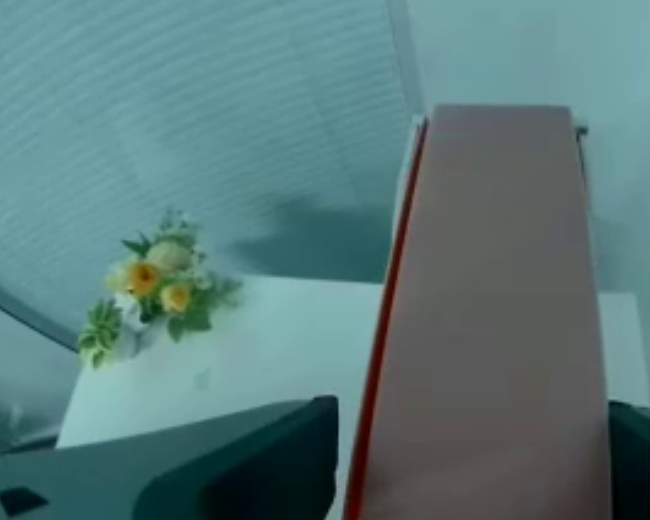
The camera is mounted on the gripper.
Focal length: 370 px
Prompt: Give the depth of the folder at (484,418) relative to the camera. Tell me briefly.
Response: Looks like 0.080 m.

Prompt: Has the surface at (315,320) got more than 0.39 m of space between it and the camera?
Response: Yep.

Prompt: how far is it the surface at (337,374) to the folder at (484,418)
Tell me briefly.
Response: ~0.372 m

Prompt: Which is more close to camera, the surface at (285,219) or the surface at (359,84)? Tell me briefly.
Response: The surface at (359,84) sits closer.

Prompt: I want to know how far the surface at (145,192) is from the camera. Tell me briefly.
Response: It's about 0.739 m away.

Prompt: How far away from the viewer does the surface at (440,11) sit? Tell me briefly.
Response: That's 0.461 m.

